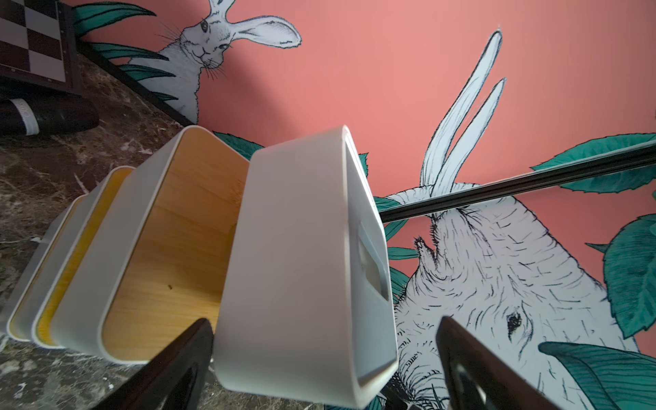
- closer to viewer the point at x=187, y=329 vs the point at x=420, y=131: point at x=187, y=329
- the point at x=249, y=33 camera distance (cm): 37
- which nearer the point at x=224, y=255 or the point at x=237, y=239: point at x=237, y=239
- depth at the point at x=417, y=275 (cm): 70
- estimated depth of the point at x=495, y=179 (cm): 65
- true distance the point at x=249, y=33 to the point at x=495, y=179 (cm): 69
